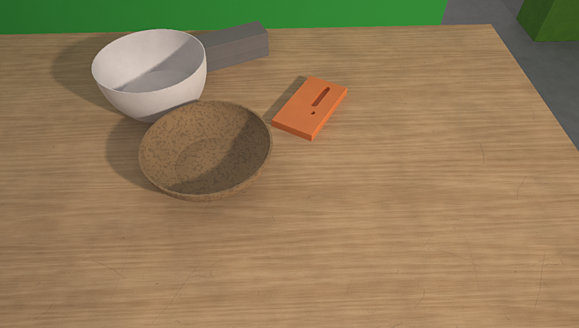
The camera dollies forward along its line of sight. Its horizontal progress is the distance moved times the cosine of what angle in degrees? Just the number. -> 49
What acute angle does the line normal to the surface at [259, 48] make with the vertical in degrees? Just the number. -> 90
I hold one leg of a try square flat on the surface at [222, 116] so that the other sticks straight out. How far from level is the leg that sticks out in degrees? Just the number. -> 42
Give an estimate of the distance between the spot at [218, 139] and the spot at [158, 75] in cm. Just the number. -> 16.1
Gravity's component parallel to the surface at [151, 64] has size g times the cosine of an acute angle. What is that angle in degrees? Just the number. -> 26
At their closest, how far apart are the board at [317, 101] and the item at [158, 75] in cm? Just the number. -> 9.8
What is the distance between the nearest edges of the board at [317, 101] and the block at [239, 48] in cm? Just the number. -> 8.7
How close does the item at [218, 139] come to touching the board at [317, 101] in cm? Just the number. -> 2.9
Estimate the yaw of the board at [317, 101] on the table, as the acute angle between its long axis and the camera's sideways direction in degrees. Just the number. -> 61
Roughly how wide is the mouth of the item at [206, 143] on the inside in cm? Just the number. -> 13.8
